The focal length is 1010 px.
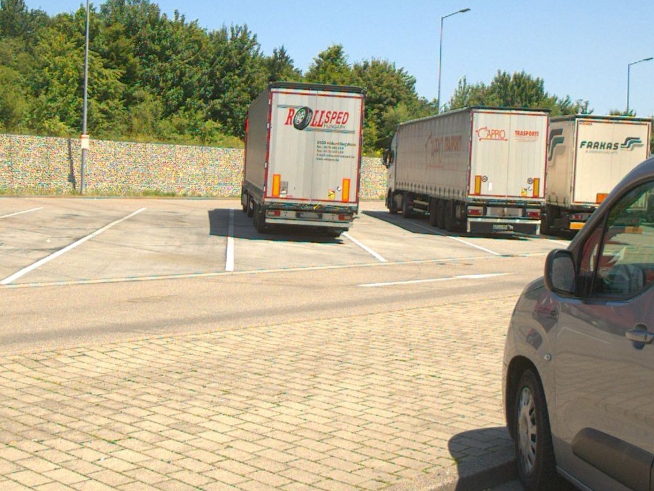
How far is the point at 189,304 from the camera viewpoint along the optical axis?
42.5 ft

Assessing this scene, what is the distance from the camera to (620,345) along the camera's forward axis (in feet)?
14.6

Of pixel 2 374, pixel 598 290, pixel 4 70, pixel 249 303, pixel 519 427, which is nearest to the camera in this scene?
pixel 598 290

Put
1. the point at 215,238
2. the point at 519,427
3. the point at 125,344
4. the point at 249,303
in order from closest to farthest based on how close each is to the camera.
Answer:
the point at 519,427 → the point at 125,344 → the point at 249,303 → the point at 215,238

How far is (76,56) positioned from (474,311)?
4257 cm

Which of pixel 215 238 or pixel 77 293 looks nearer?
pixel 77 293

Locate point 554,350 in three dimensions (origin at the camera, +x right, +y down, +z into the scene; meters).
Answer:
(1.13, 0.50, 5.17)

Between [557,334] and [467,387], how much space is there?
259 cm

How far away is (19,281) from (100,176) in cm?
3385

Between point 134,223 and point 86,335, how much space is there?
2047cm

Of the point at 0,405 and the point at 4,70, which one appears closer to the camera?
the point at 0,405

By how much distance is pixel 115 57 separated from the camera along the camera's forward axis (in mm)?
54096

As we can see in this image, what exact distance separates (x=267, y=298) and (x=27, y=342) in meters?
5.04

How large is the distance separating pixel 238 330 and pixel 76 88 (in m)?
43.5

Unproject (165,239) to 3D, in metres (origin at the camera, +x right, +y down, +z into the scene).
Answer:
(-4.06, -0.14, 25.14)

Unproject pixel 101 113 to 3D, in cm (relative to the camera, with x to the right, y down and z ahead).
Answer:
(-1171, -653, 5158)

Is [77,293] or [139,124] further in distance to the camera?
[139,124]

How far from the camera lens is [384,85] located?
71.1m

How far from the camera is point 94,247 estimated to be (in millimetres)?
21749

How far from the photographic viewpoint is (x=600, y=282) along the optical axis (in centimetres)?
473

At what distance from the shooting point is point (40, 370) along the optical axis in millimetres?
7460

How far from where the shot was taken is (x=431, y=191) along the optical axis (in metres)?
38.0

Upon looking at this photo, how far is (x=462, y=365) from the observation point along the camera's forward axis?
334 inches
